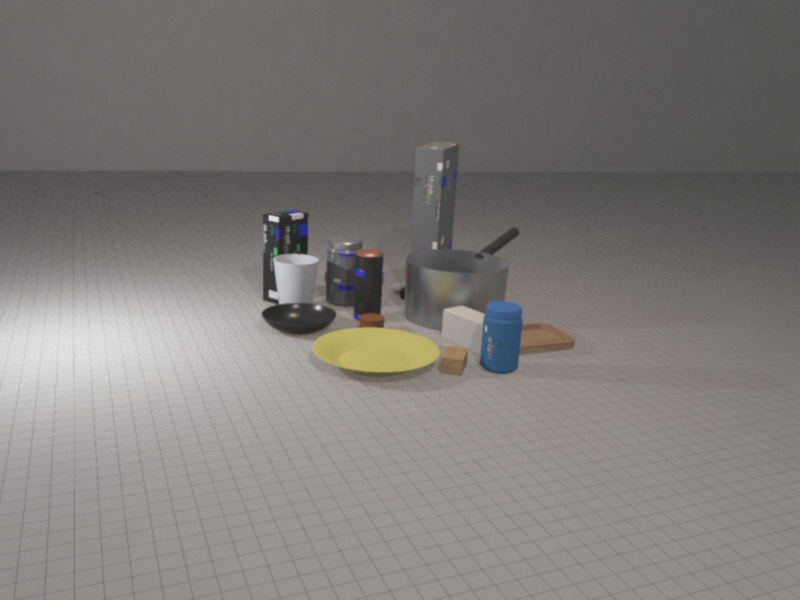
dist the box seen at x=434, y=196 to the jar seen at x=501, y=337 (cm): 44
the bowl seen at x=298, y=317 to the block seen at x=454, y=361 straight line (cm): 36
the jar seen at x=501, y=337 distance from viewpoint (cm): 116
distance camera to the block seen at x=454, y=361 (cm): 117
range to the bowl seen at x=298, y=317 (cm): 139
